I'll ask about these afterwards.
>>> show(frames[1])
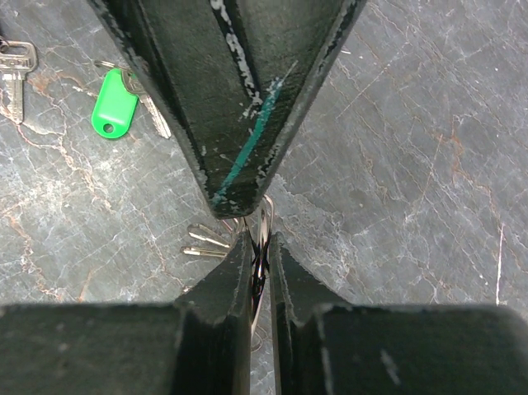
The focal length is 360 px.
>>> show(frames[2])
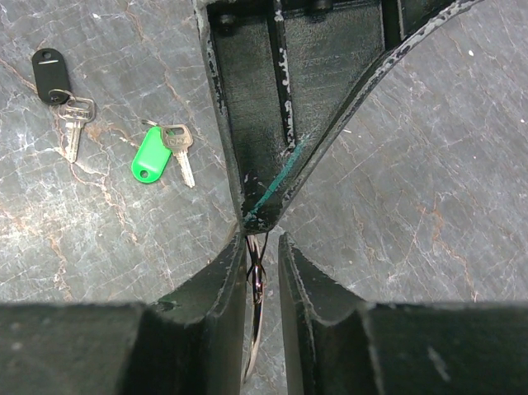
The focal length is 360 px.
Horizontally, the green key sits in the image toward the left.
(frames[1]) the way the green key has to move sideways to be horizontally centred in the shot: right.
